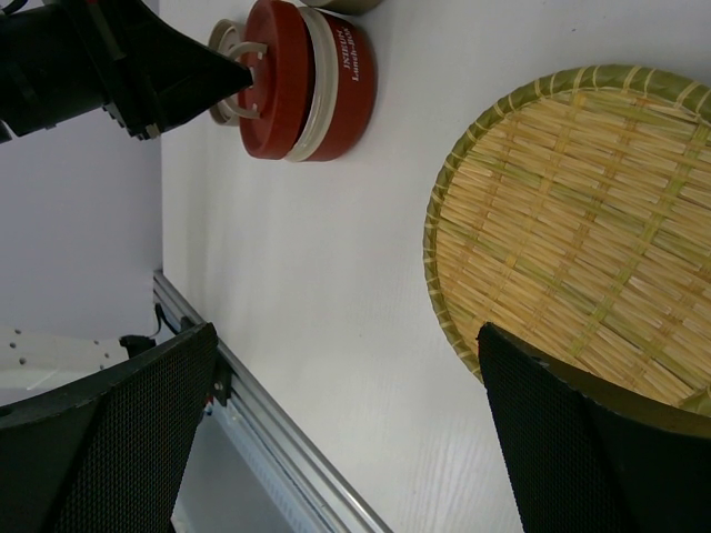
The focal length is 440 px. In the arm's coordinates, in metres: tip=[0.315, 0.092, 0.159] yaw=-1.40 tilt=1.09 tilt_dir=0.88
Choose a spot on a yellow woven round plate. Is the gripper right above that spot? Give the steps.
Yellow woven round plate: pixel (569, 222)
Where the gripper would land: (543, 288)
Error right in the image ~ 0.012 m
Error up in the image ~ 0.036 m
Image right, in the arm's axes = (cos(yaw), sin(yaw)) = (cos(-1.40), sin(-1.40)) = (0.170, -0.985)
Image up, in the arm's axes = (-sin(yaw), cos(yaw)) = (0.985, 0.170)
Move = error right * image right + error up * image up = 0.012 * (0.170, -0.985) + 0.036 * (0.985, 0.170) = (0.037, -0.006) m
Goal = tip + move = (0.315, 0.092) + (0.037, -0.006) = (0.352, 0.086) m
Length of the move = sqrt(0.037**2 + (-0.006)**2) = 0.037 m
Lined up (within 0.02 m)? 0.037 >= 0.02, so no
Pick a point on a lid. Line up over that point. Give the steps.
Lid: pixel (280, 93)
Where the gripper would land: (543, 288)
Error right in the image ~ -0.155 m
Error up in the image ~ 0.119 m
Image right, in the arm's axes = (cos(yaw), sin(yaw)) = (cos(-1.40), sin(-1.40)) = (0.170, -0.985)
Image up, in the arm's axes = (-sin(yaw), cos(yaw)) = (0.985, 0.170)
Move = error right * image right + error up * image up = -0.155 * (0.170, -0.985) + 0.119 * (0.985, 0.170) = (0.091, 0.173) m
Goal = tip + move = (0.315, 0.092) + (0.091, 0.173) = (0.406, 0.265) m
Length of the move = sqrt(0.091**2 + 0.173**2) = 0.195 m
Lined up before moving (within 0.02 m)? 0.195 >= 0.02, so no
